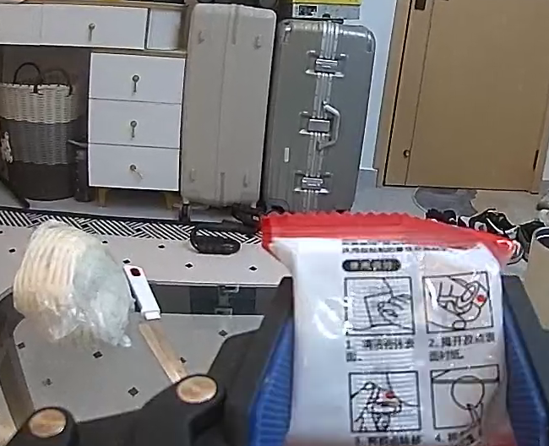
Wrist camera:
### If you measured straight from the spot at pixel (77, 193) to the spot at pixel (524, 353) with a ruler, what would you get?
Estimated: 1.99 metres.

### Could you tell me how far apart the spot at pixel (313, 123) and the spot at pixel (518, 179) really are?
Around 1.35 metres.

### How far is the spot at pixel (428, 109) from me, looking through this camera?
Looks like 2.30 metres.

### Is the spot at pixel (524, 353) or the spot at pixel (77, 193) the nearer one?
I'd say the spot at pixel (524, 353).

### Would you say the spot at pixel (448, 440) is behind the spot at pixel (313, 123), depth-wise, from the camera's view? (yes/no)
no

